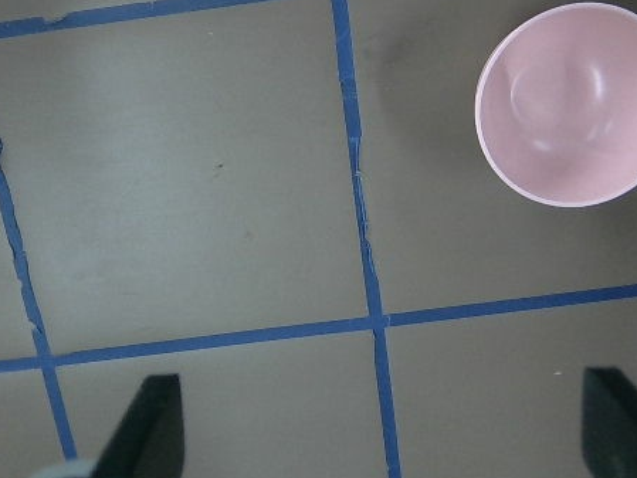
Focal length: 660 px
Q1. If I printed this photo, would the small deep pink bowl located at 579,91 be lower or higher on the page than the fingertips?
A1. higher

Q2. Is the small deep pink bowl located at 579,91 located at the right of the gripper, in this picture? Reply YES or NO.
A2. YES

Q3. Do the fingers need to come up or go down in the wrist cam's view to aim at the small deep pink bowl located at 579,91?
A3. up

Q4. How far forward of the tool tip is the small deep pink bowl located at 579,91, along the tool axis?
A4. approximately 27.9 centimeters

